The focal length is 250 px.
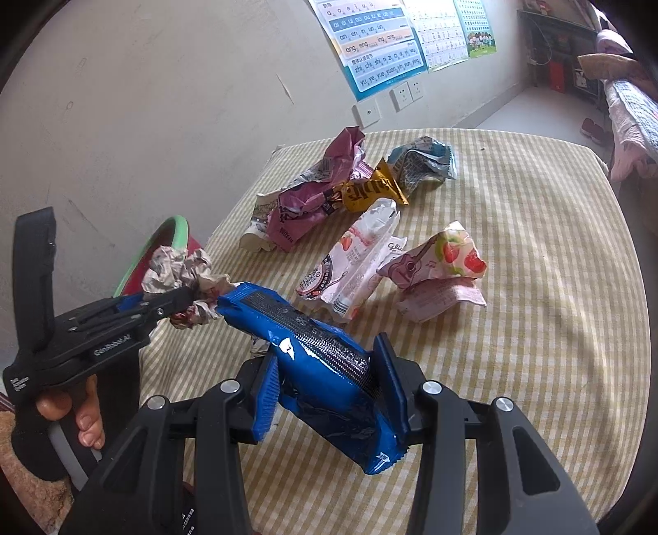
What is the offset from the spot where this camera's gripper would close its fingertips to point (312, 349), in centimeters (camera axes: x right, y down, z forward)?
(-0.8, -0.7, -2.9)

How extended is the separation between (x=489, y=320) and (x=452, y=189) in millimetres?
143

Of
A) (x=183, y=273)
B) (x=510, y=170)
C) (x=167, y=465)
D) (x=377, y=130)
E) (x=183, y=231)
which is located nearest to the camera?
(x=167, y=465)

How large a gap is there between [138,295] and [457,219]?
299 mm

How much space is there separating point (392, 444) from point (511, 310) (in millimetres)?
133

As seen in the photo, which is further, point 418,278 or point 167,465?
point 418,278

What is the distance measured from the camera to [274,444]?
0.158m

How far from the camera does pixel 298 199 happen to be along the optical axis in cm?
22.6

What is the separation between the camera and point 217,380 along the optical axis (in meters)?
0.210

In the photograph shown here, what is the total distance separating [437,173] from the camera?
21.9 cm

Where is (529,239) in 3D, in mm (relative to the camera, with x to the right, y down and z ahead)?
(169, -32, 163)

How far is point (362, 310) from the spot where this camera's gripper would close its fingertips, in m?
0.070

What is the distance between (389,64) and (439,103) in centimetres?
33.1

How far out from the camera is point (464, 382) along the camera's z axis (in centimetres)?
13.5

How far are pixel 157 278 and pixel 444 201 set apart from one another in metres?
0.260

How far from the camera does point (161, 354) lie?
0.266m

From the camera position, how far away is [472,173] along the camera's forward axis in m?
0.228

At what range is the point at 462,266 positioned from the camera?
14.5cm

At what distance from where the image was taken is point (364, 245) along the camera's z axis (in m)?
0.182

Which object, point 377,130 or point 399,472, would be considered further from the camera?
point 377,130

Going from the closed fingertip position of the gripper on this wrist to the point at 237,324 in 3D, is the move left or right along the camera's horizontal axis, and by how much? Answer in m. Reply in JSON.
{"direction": "left", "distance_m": 0.044}

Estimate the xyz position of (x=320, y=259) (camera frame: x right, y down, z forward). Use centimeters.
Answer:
(-0.9, -1.8, 24.3)

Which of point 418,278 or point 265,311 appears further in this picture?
point 418,278

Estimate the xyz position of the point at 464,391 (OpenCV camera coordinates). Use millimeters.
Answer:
(85, 72, 132)

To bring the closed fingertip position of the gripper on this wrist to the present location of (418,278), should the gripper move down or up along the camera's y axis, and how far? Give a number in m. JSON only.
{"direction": "up", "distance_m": 0.036}

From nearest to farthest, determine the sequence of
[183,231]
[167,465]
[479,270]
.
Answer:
[167,465] → [479,270] → [183,231]

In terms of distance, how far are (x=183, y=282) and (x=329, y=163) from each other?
177 millimetres
